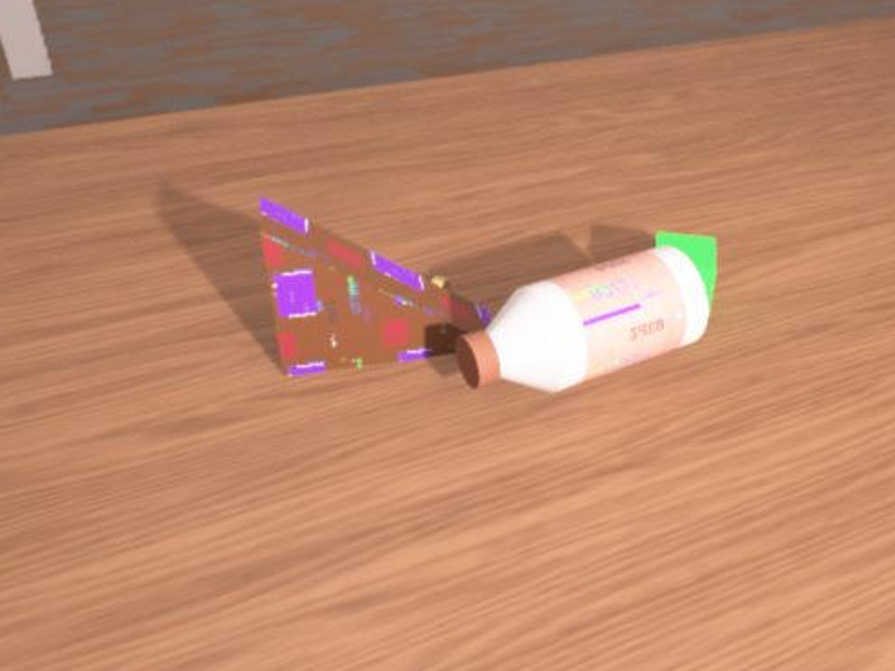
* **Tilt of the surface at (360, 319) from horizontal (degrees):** 90
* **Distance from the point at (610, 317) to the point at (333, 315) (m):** 0.157
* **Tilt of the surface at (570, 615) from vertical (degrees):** 90
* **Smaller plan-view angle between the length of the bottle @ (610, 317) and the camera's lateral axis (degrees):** 26
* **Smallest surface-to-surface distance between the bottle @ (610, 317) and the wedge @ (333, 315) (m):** 0.018
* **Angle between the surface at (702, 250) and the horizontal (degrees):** 0
